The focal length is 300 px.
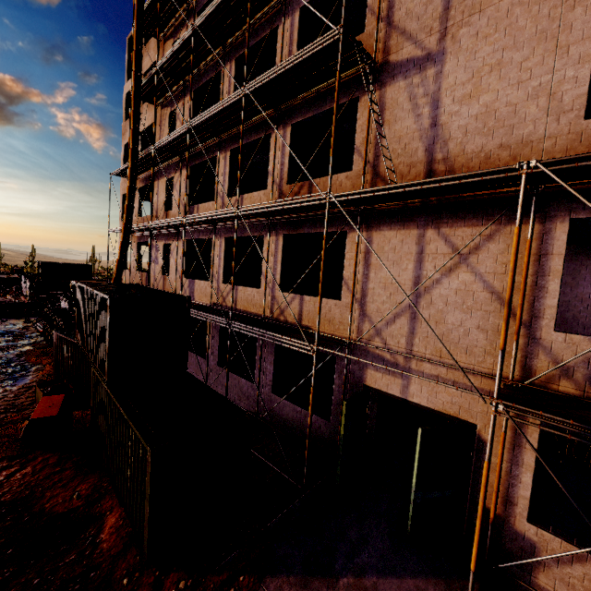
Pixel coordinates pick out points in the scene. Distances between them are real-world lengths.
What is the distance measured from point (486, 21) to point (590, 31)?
2.07m

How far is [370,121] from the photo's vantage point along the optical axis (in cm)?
861

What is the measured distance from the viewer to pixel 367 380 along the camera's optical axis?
8695mm

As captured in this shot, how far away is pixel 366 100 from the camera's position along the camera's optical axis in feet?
28.6

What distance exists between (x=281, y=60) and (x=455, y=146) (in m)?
7.72

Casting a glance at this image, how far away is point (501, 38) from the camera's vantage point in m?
6.41

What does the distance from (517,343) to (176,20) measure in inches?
905

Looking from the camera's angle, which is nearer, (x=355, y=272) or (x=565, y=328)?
(x=355, y=272)

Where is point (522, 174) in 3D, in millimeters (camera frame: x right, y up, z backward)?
(3665, 1963, -4777)

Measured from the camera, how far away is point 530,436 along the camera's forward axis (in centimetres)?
607

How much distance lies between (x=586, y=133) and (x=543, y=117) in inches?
32.7

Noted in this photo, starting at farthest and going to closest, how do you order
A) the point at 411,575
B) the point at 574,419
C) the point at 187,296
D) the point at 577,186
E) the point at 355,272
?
the point at 187,296 → the point at 355,272 → the point at 411,575 → the point at 577,186 → the point at 574,419

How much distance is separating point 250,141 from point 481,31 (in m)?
8.57

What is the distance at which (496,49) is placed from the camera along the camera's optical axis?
6.48 meters

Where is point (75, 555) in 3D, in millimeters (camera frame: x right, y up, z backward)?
(-4714, -5563, -6324)

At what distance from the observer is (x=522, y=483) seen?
6168mm

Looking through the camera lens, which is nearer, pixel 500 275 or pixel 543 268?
pixel 543 268

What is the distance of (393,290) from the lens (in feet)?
26.6

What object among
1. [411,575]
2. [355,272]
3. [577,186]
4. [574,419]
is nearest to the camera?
[574,419]

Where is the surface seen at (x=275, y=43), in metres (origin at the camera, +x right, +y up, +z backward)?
(-0.87, 11.03, -12.95)

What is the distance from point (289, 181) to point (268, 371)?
24.3ft

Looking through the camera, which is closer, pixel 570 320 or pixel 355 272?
pixel 355 272

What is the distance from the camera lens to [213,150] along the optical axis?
1462cm
